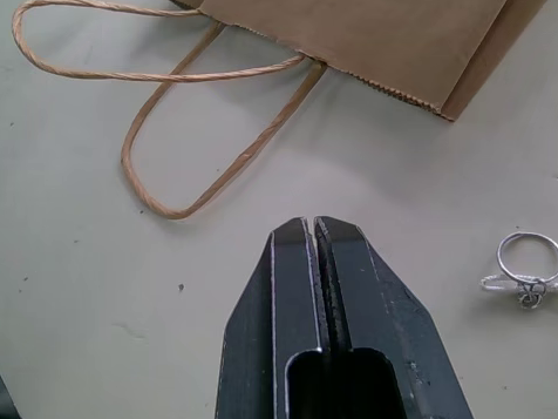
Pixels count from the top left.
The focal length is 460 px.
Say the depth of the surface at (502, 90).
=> I'd estimate 0.147 metres.
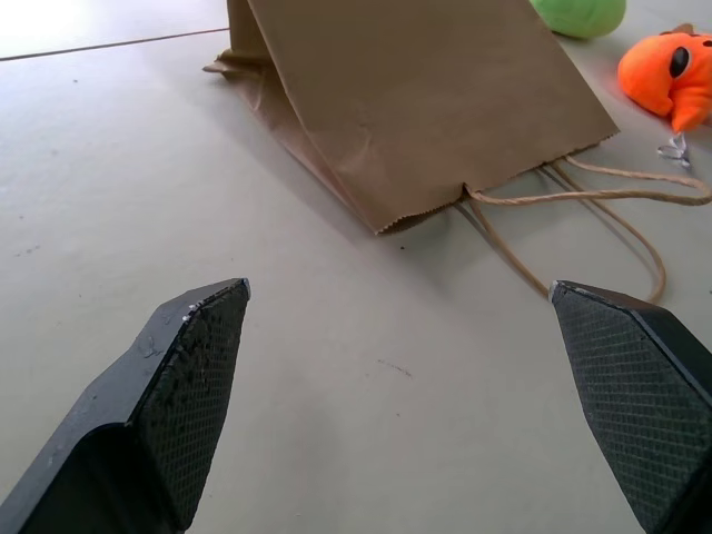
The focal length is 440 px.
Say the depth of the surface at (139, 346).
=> I'd estimate 0.068 metres.
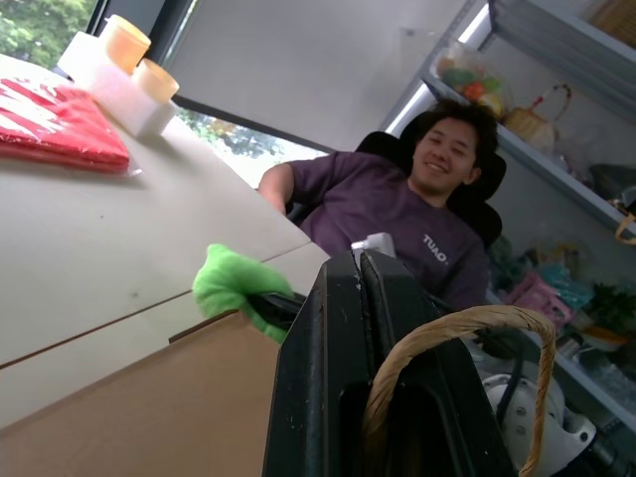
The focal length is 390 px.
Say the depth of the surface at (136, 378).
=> I'd estimate 0.256 metres.
